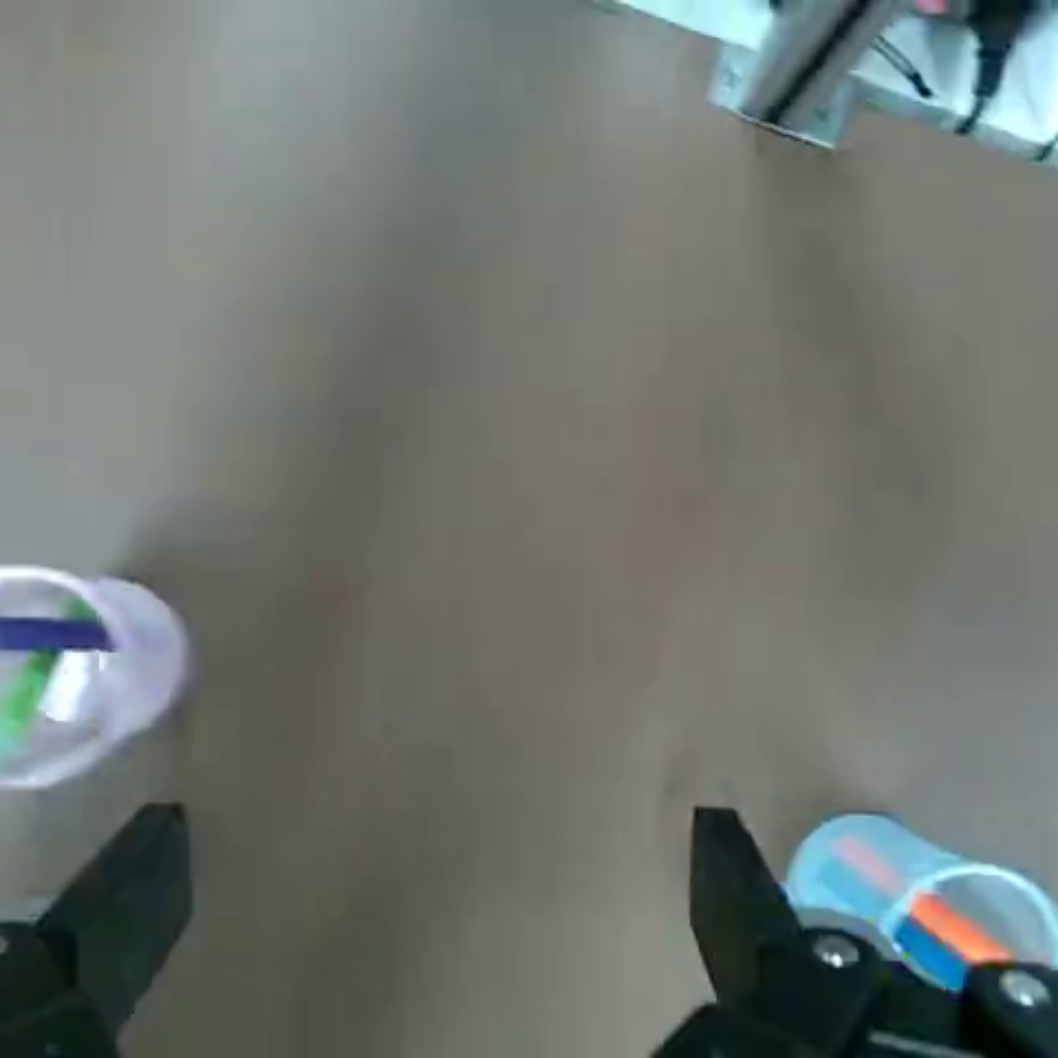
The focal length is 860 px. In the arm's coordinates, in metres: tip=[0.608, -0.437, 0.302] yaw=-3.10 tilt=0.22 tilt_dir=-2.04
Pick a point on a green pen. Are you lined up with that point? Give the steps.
Green pen: at (14, 713)
Spot straight below the gripper: (423, 672)
Error right in the image ≈ -0.170 m
Error up in the image ≈ -0.008 m
Image right, in the arm's axes = (cos(yaw), sin(yaw)) = (cos(-3.10), sin(-3.10)) = (-0.999, -0.042)
Image up, in the arm's axes = (-sin(yaw), cos(yaw)) = (0.042, -0.999)
Move = error right × image right + error up × image up = -0.170 × (-0.999, -0.042) + (-0.008) × (0.042, -0.999) = (0.169, 0.015) m
Target = tip + move = (0.608, -0.437) + (0.169, 0.015) = (0.777, -0.422) m
Distance to move = √(0.169² + 0.015²) = 0.170 m
Lined up (within 0.02 m)? 0.170 ≥ 0.02, so no
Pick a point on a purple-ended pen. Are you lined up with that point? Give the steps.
Purple-ended pen: at (40, 635)
Spot straight below the gripper: (423, 672)
Error right in the image ≈ -0.168 m
Error up in the image ≈ 0.023 m
Image right, in the arm's axes = (cos(yaw), sin(yaw)) = (cos(-3.10), sin(-3.10)) = (-0.999, -0.042)
Image up, in the arm's axes = (-sin(yaw), cos(yaw)) = (0.042, -0.999)
Move = error right × image right + error up × image up = -0.168 × (-0.999, -0.042) + 0.023 × (0.042, -0.999) = (0.169, -0.016) m
Target = tip + move = (0.608, -0.437) + (0.169, -0.016) = (0.777, -0.453) m
Distance to move = √(0.169² + (-0.016)²) = 0.170 m
Lined up (within 0.02 m)? 0.170 ≥ 0.02, so no
